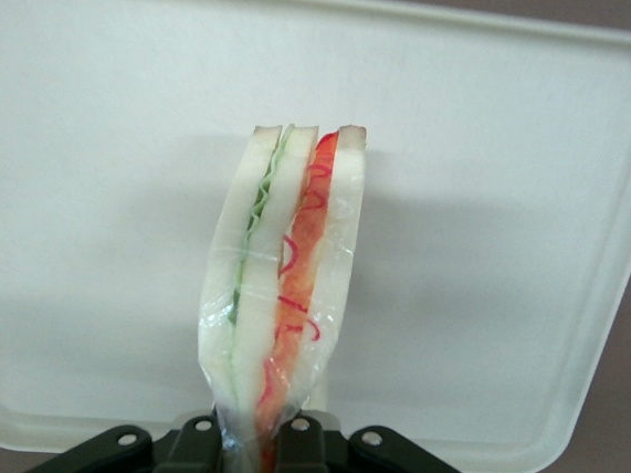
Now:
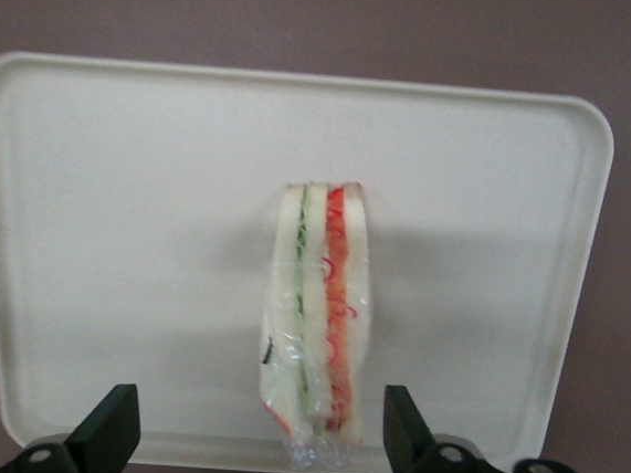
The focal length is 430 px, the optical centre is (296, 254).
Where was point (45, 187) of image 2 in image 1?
[1, 129]
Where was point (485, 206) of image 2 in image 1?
[532, 169]
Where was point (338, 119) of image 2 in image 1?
[366, 56]
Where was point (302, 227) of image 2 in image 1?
moved
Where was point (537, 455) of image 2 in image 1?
[562, 448]
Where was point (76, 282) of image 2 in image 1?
[43, 248]
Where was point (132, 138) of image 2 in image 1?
[110, 71]
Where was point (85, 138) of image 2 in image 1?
[51, 69]
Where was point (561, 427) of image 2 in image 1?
[591, 417]
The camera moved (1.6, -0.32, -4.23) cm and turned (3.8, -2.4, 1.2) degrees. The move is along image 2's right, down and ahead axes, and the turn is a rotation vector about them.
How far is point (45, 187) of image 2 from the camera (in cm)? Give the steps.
In image 1: (1, 129)
Lens distortion: small
With the camera's turn undone = (1, 129) rotated by (-3.8, 2.4, -1.2) degrees = (29, 168)
Parallax in y = 168 - 187 = -19 px
Pixels from centre = 168 - 254 = -86 px
Depth = (focal length × move down - pixels from centre × move ahead) / parallax = (430 × (-0.32) - (-86) × (-4.23)) / (-19) = (-137.6 - 363.78) / (-19) = -501.38 / (-19) = 26.4 cm
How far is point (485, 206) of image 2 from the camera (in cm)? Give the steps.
In image 1: (532, 169)
Lens distortion: small
With the camera's turn undone = (532, 169) rotated by (-3.8, 2.4, -1.2) degrees = (552, 191)
Parallax in x = 552 - 485 = 67 px
Pixels from centre = 552 - 296 = 256 px
Depth = (focal length × move right - pixels from centre × move ahead) / parallax = (430 × 1.6 - 256 × (-4.23)) / 67 = (688 - (-1082.88)) / 67 = 1770.88 / 67 = 26.4 cm
